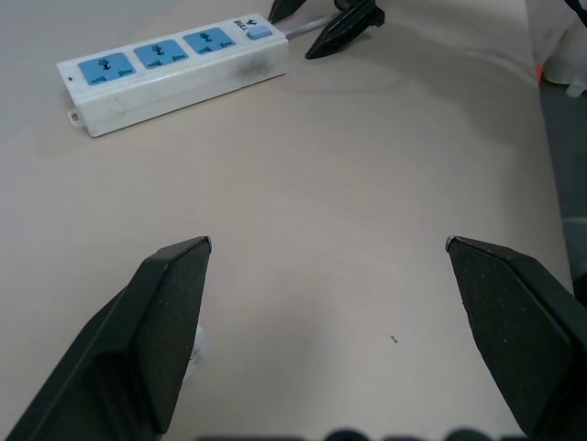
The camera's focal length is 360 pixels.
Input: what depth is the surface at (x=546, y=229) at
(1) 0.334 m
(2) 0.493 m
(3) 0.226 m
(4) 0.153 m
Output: (3) 0.226 m
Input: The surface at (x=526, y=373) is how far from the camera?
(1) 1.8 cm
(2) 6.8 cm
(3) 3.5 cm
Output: (2) 6.8 cm
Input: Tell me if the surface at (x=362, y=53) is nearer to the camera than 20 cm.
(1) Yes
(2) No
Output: (2) No
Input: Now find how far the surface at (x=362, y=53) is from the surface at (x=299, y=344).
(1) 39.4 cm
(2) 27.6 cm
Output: (2) 27.6 cm
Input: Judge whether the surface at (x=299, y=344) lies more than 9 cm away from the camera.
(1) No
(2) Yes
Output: (2) Yes
